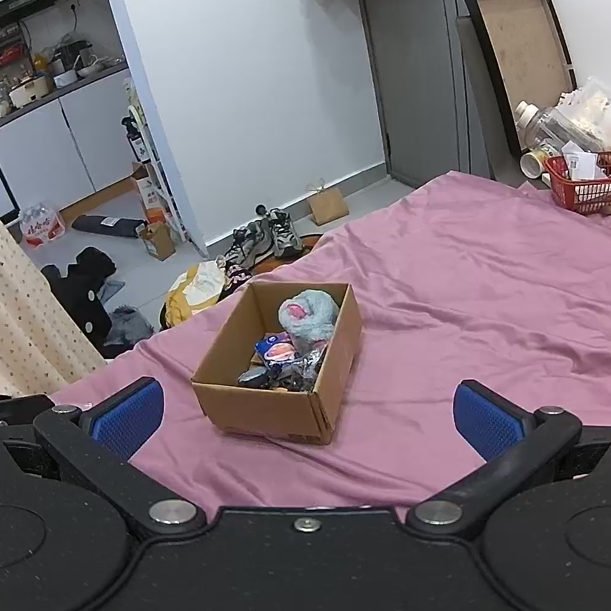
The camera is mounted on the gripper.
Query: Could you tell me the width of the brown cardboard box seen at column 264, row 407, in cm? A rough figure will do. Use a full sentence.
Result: The true width of the brown cardboard box seen at column 264, row 407 is 18 cm.
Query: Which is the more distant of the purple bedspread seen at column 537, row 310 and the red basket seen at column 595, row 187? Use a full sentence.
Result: Comparing the red basket seen at column 595, row 187 and the purple bedspread seen at column 537, row 310, the more distant object is the red basket.
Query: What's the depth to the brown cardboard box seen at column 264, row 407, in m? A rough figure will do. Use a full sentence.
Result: Seen from the camera, the brown cardboard box seen at column 264, row 407 lies at a depth of 0.47 m.
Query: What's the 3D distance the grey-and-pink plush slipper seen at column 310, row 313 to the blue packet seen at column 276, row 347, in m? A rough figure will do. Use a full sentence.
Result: The distance of the grey-and-pink plush slipper seen at column 310, row 313 from the blue packet seen at column 276, row 347 is about 0.07 m.
